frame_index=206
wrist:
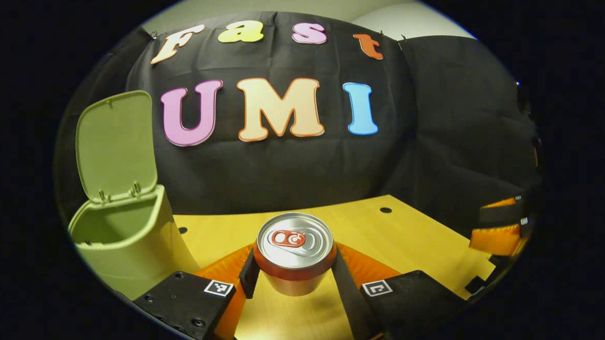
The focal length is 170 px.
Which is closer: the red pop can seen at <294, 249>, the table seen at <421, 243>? The red pop can
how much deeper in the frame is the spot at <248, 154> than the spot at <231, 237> Approximately 6.5 inches
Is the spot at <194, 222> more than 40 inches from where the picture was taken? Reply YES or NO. NO
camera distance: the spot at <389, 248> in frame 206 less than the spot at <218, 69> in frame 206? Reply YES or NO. YES
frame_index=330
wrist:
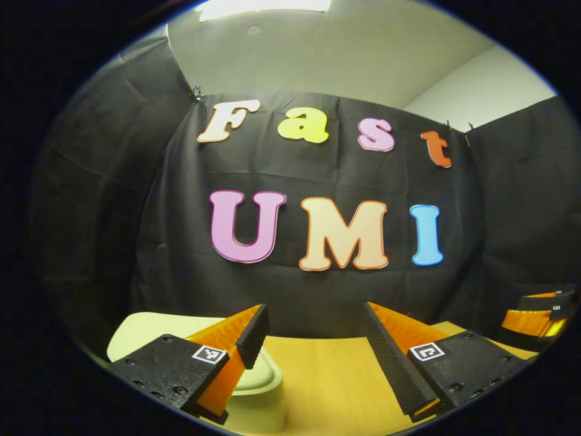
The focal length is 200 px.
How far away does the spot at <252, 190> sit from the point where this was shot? Approximately 27.8 inches
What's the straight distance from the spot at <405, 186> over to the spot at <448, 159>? Approximately 13.6 inches
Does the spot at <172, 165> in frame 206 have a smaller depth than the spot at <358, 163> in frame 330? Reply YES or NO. YES
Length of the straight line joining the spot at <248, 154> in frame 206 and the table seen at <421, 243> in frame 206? Approximately 27.7 inches
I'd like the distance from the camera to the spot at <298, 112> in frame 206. Approximately 24.1 inches
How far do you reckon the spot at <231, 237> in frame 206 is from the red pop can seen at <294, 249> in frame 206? Approximately 17.2 inches
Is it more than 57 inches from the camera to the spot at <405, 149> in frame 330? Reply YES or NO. NO
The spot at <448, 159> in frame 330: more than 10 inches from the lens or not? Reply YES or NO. YES
